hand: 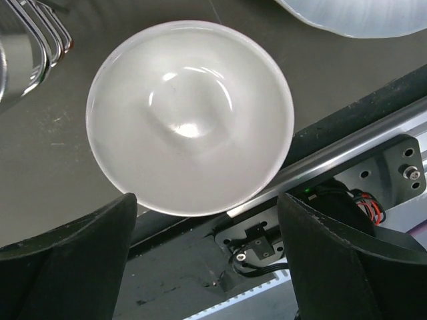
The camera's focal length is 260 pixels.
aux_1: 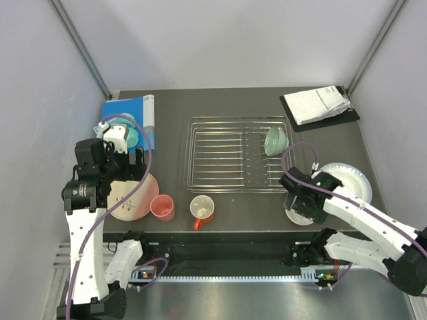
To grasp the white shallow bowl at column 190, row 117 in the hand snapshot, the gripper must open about 4.5 inches.
